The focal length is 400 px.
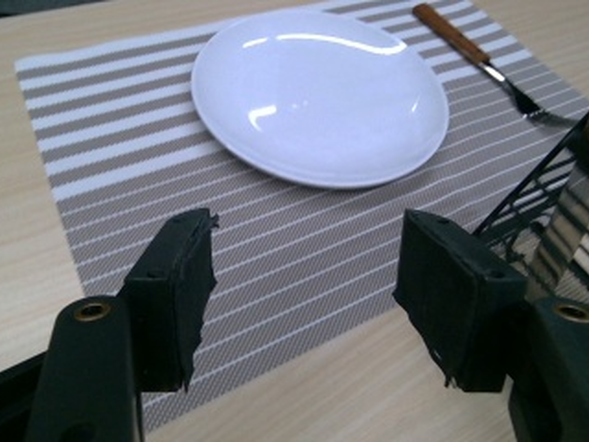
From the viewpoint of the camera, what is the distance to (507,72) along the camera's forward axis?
1.260 feet

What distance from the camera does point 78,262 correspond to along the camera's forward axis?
0.746 feet

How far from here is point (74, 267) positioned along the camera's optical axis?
0.739 feet

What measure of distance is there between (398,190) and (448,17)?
0.25 m

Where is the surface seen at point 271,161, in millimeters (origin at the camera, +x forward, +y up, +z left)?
(275, 41, 16)

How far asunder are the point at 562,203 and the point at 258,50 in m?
0.27

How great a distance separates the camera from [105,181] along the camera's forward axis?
0.26 m

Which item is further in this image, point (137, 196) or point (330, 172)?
point (330, 172)

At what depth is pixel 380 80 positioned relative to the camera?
1.130 ft

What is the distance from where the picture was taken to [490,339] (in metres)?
0.07

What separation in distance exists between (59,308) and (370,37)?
32.4cm

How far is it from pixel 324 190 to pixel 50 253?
0.18 m

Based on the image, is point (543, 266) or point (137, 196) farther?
point (137, 196)

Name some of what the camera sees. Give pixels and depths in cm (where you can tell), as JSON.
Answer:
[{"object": "caddy", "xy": [531, 196]}, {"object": "white plate", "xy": [321, 94], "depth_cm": 32.7}, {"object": "wooden-handled fork", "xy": [481, 61], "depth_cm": 37.6}]

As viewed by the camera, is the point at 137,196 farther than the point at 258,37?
No

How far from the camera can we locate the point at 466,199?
293mm

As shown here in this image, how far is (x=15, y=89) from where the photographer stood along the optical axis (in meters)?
0.29

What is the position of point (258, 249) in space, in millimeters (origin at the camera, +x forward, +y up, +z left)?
(248, -18, 23)
